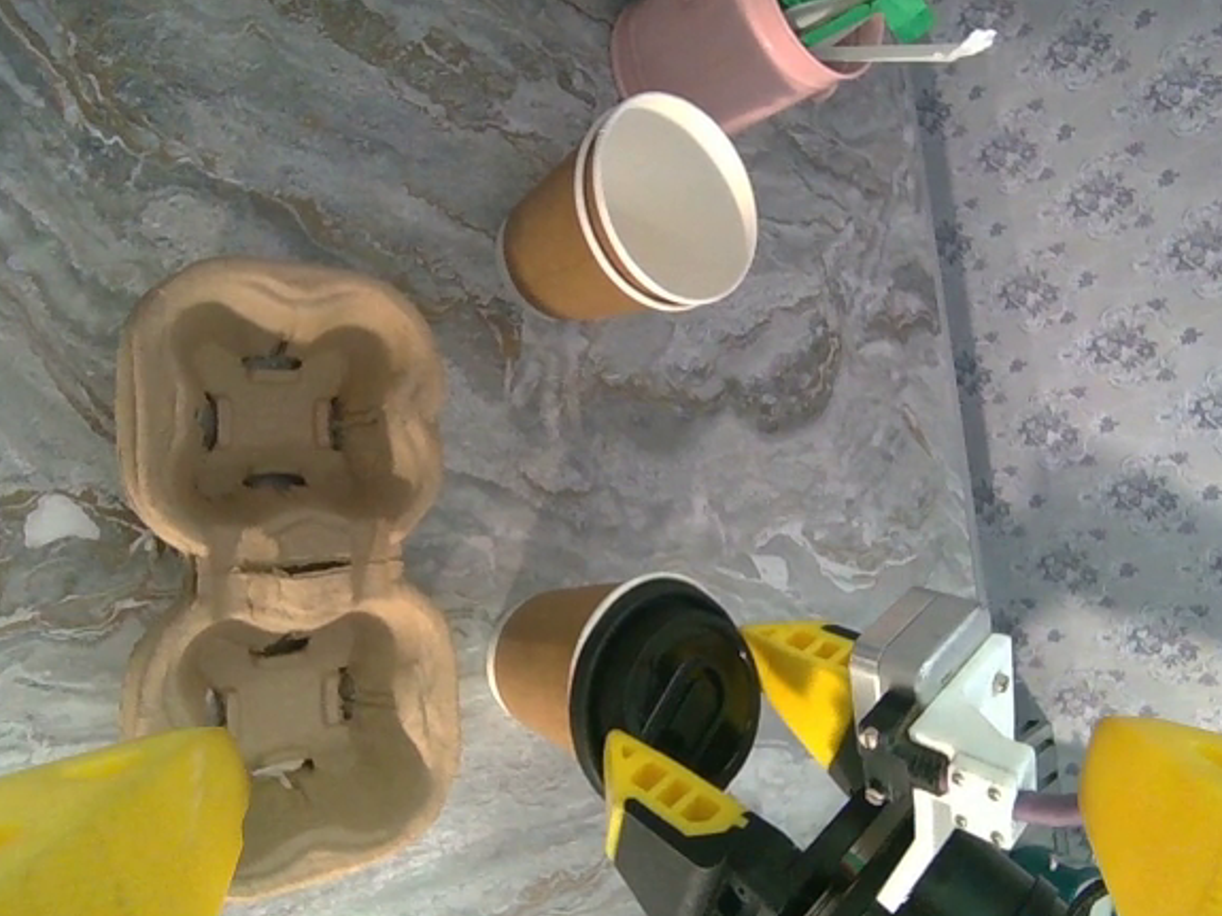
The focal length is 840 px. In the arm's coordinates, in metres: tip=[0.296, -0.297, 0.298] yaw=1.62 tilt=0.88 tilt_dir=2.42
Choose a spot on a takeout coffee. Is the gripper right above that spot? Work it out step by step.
Takeout coffee: pixel (596, 679)
Spot straight below the gripper: (201, 643)
Error right in the picture ≈ 0.122 m
Error up in the picture ≈ -0.015 m
Picture right, in the arm's axes = (cos(yaw), sin(yaw)) = (cos(1.62), sin(1.62)) = (-0.049, 0.999)
Picture up, in the arm's axes = (-sin(yaw), cos(yaw)) = (-0.999, -0.049)
Move = error right × picture right + error up × picture up = 0.122 × (-0.049, 0.999) + (-0.015) × (-0.999, -0.049) = (0.009, 0.123) m
New position = tip + move = (0.296, -0.297) + (0.009, 0.123) = (0.305, -0.174) m
Length of the move = √(0.009² + 0.123²) = 0.123 m
Lined up (within 0.02 m)? 0.123 ≥ 0.02, so no
